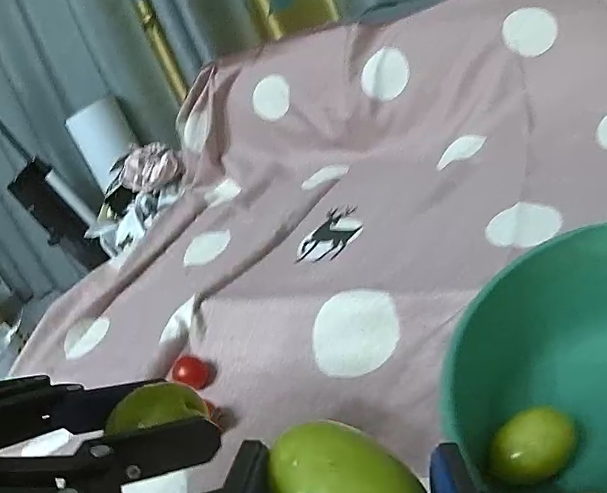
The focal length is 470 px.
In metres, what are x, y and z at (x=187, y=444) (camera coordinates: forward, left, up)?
(0.154, 0.043, -0.069)

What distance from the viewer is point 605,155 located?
16.12 inches

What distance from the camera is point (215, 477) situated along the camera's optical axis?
280 mm

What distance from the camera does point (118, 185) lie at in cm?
91.1

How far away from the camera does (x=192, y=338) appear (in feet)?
1.331

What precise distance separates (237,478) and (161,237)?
24.04 inches

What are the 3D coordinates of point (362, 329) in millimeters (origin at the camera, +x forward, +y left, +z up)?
(325, -41, -58)

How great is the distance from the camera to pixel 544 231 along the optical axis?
0.355 metres

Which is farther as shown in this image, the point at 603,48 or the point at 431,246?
the point at 603,48

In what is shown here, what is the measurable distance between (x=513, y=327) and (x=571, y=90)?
39.3cm

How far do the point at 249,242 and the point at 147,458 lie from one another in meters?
0.422

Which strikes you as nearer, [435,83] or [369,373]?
[369,373]

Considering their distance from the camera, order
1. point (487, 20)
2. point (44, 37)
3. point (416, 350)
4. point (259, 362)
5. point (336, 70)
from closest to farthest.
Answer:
point (416, 350) < point (259, 362) < point (487, 20) < point (336, 70) < point (44, 37)

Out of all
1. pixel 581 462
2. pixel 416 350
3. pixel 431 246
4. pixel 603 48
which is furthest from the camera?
pixel 603 48

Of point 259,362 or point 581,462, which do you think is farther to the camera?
point 259,362

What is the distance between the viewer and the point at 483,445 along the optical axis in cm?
18.9

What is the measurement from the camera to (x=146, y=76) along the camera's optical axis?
1.312m

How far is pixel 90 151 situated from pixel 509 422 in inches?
52.47

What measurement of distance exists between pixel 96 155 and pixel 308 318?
44.93 inches

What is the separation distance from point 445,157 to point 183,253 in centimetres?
35.4

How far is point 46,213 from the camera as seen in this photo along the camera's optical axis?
4.592ft

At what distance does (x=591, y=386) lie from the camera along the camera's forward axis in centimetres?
21.4

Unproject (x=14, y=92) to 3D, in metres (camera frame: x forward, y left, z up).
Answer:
(1.466, 1.083, 0.628)
